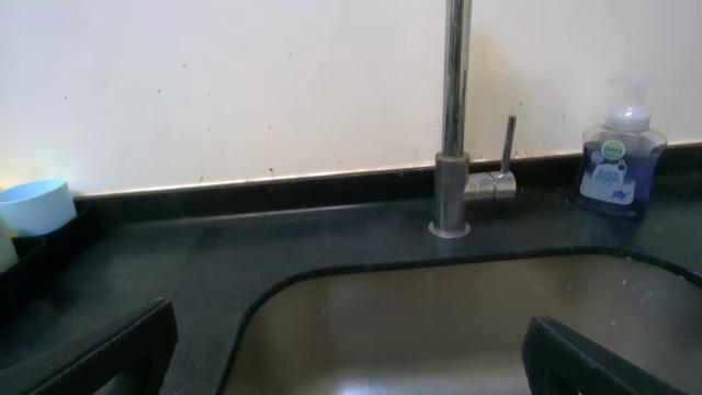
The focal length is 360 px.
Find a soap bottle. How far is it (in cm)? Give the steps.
Position in the image: (622, 144)
Endpoints: (614, 214), (629, 105)
Span in pixels = √((629 - 614)² + (214 - 105)²) = 110 px
Physical span ≈ 12.7 cm
Distance from the camera = focal length · physical span / span in pixels = 360 · 12.7 / 110 = 41.6 cm
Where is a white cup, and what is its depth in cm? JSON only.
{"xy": [37, 207], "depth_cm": 44.1}
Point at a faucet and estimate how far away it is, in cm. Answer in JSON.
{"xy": [462, 188], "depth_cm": 39.5}
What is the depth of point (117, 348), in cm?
7.4
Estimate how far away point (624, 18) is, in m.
0.429
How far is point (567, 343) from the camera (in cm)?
8.1
